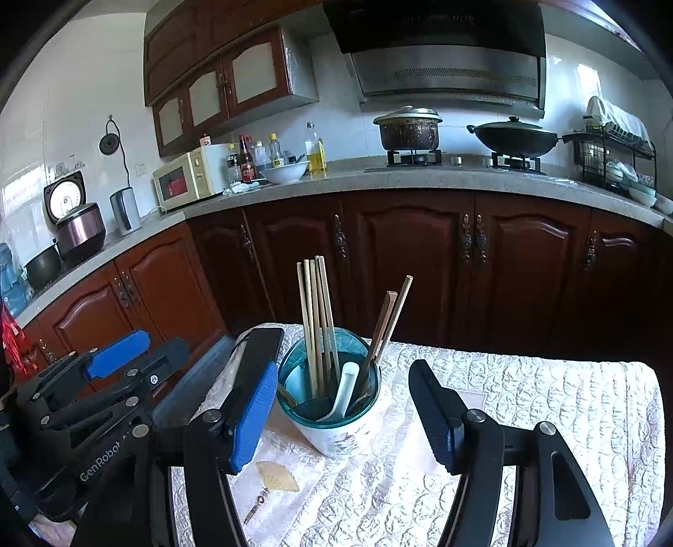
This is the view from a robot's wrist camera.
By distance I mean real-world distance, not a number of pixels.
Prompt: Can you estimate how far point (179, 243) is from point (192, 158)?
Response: The distance is about 48.7 cm.

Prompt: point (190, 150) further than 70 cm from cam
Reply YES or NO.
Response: YES

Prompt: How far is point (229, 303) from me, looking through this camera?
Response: Its depth is about 125.1 cm.

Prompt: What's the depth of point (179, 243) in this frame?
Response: 103.2 cm or so.

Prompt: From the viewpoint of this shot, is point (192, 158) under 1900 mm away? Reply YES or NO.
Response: YES

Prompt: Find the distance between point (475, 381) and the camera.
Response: Depth: 33.3 cm.

